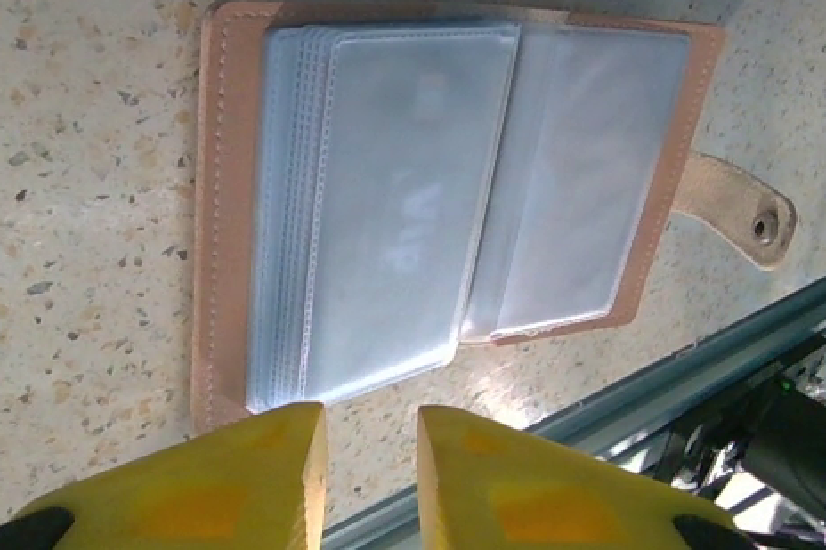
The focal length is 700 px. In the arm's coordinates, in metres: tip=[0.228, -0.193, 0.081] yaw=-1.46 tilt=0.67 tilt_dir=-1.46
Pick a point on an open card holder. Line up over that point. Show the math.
Open card holder: at (451, 203)
Going straight down, the gripper lands at: (158, 227)
Error right in the picture ≈ 0.068 m
Error up in the picture ≈ -0.010 m (measured in the arm's xy plane; from this camera angle, the point appears above the landing spot)
Picture right, in the arm's axes = (cos(yaw), sin(yaw)) = (cos(-1.46), sin(-1.46)) = (0.111, -0.994)
Picture up, in the arm's axes = (-sin(yaw), cos(yaw)) = (0.994, 0.111)
Move = error right * picture right + error up * picture up = 0.068 * (0.111, -0.994) + (-0.010) * (0.994, 0.111) = (-0.002, -0.069) m
New position = tip + move = (0.228, -0.193) + (-0.002, -0.069) = (0.226, -0.262) m
Length of the move = sqrt((-0.002)^2 + (-0.069)^2) = 0.069 m
Lined up before the move (within 0.02 m)? 0.069 >= 0.02, so no
